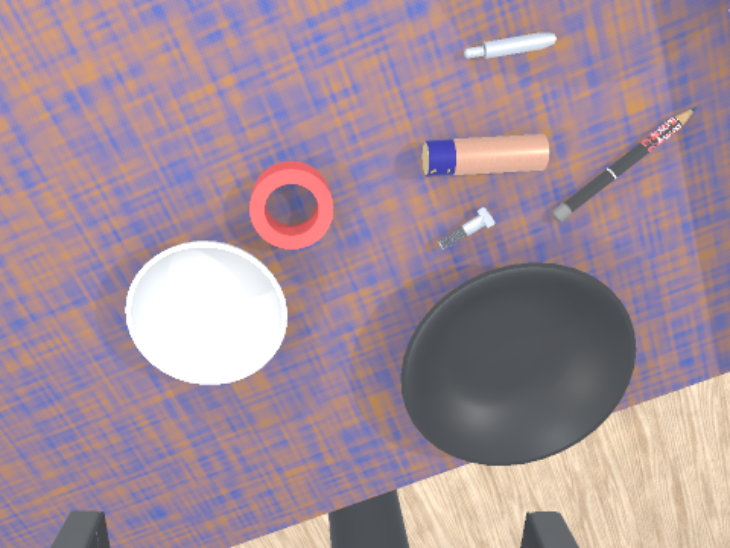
The distance separating the bowl at (517, 364) from the fingertips is 33.4 cm.
The fingertips would draw even with the battery after a forward move of 25.8 cm.
Aligning the claw with the pencil in the gripper's own frame takes 18.3 cm to the right and 1.8 cm up.
Depth aside, aligning with the battery needs a move of 9.7 cm to the right and 2.7 cm up.
The distance separating the bolt from the fingertips is 28.6 cm.
The fingertips will meet the spot at pixel (257, 169) after a gripper-frame move of 3.6 cm to the left, 1.6 cm up and 27.2 cm forward.
To reach the plug, the hand has to go right.
